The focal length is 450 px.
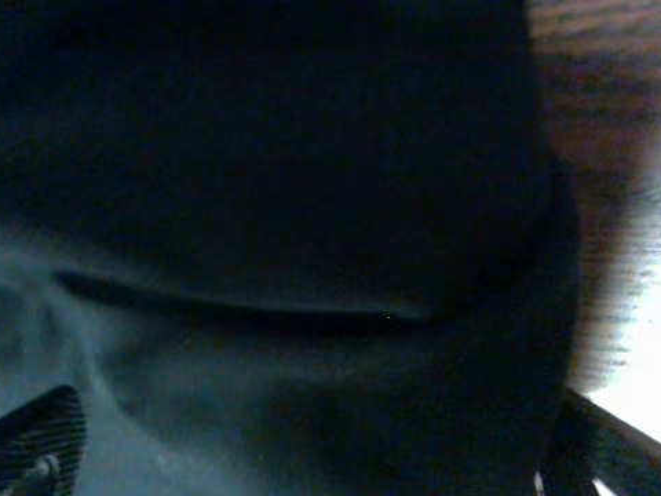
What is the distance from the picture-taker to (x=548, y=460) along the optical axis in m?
0.079

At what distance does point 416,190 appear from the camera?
0.089 m

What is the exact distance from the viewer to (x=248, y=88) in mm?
90

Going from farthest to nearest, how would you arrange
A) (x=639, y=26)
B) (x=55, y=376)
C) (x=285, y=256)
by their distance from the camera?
(x=55, y=376)
(x=285, y=256)
(x=639, y=26)

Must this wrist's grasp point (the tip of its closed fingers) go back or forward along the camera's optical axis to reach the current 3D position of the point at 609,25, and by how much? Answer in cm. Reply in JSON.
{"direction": "back", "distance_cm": 2.0}

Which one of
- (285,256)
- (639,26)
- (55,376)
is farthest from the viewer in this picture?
(55,376)

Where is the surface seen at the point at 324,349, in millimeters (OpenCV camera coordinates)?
(-2, 22, 99)

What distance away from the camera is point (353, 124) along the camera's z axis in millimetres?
88

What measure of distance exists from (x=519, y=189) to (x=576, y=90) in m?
0.018

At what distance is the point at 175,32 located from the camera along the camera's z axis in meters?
0.092

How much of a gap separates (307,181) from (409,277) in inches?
1.13

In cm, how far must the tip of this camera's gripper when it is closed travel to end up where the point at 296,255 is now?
3.3

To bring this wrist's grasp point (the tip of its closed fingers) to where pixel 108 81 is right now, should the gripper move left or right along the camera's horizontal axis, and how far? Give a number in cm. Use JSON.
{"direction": "left", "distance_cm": 4.2}

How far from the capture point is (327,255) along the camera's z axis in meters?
0.096

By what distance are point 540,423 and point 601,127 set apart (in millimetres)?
52

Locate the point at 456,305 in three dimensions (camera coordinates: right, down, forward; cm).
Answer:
(2.5, 1.1, 9.3)

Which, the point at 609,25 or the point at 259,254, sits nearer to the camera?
the point at 609,25

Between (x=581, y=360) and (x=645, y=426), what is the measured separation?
0.73 inches

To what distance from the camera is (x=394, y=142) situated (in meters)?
0.088

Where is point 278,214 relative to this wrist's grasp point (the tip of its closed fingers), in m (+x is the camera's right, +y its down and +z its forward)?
(-0.002, -0.042, 0.002)

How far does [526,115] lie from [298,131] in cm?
4.2

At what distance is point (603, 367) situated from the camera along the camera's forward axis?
9.4 cm

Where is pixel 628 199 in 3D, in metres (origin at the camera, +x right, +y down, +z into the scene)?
(0.052, -0.009, 0.082)

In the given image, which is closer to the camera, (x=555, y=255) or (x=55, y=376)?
(x=555, y=255)

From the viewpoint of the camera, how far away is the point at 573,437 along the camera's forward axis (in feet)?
0.243
